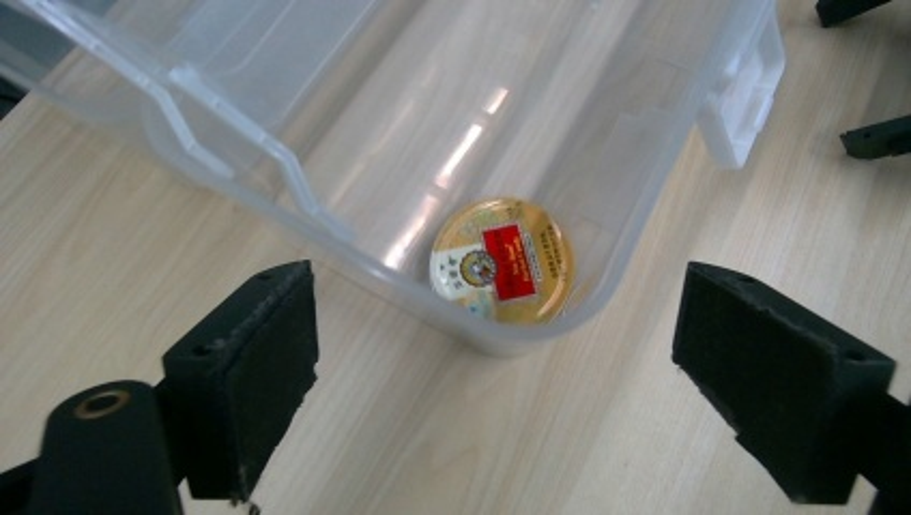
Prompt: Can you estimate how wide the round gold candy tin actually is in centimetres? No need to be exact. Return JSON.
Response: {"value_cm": 7}

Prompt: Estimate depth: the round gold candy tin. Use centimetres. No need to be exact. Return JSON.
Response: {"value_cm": 24}

